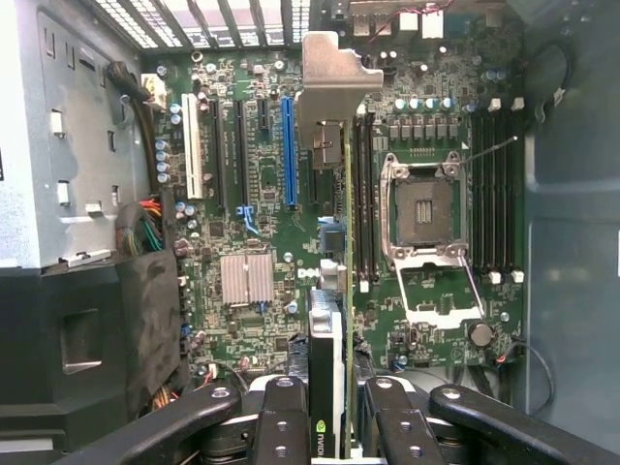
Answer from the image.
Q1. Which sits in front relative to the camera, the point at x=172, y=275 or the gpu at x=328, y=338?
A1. the gpu at x=328, y=338

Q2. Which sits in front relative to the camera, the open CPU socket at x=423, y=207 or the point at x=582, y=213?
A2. the point at x=582, y=213

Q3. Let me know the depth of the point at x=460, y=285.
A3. 34.4 centimetres

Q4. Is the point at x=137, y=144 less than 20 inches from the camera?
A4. yes

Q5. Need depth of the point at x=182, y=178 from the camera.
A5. 33.0 centimetres

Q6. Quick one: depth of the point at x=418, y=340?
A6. 34.5 centimetres

